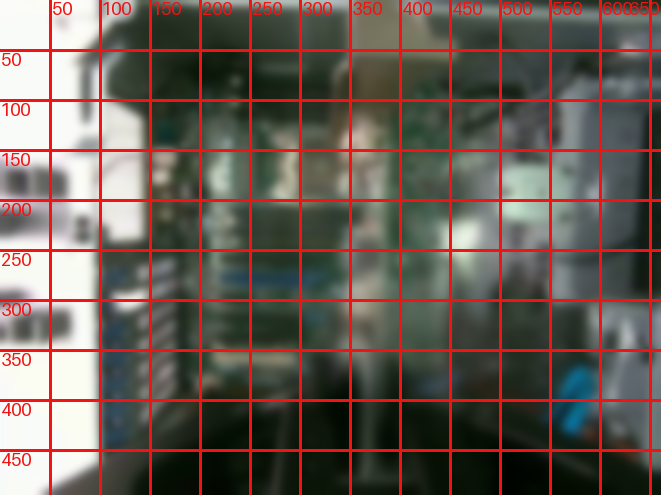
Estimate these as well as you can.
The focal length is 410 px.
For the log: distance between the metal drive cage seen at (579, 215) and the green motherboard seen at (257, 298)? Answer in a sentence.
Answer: In the real scene, the metal drive cage seen at (579, 215) and the green motherboard seen at (257, 298) are separated by 0.311 meters, point to point.
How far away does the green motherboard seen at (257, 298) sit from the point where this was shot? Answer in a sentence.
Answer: Looking through the camera, the green motherboard seen at (257, 298) is about 0.425 meters away.
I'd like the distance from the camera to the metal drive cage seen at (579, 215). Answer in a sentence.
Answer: The metal drive cage seen at (579, 215) sits 0.346 meters from the camera.
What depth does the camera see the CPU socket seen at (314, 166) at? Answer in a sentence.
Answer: The distance between the lens and the CPU socket seen at (314, 166) is 0.414 meters.
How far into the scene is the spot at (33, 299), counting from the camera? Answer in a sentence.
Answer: The depth at the spot at (33, 299) is 0.436 meters.
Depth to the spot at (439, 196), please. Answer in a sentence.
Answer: The z-distance from the camera to the spot at (439, 196) is 0.422 meters.
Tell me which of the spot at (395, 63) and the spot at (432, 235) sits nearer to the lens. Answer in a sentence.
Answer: Of the spot at (395, 63) and the spot at (432, 235), the camera is closer to the spot at (395, 63).
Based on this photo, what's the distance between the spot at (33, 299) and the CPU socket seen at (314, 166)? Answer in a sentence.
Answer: The estimated distance from the CPU socket seen at (314, 166) to the spot at (33, 299) is 0.336 meters.
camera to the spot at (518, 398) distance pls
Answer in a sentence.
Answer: The depth of the spot at (518, 398) is 0.366 meters.
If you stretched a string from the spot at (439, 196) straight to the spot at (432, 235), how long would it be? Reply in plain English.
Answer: Straight-line distance, the spot at (439, 196) to the spot at (432, 235): 0.041 meters.
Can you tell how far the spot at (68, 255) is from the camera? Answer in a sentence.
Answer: The spot at (68, 255) appears at a camera distance of 0.433 meters.
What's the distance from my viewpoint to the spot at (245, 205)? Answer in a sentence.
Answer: The camera is separated from the spot at (245, 205) by 0.417 meters.
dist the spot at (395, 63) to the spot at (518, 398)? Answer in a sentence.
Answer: The distance of the spot at (395, 63) from the spot at (518, 398) is about 0.360 meters.
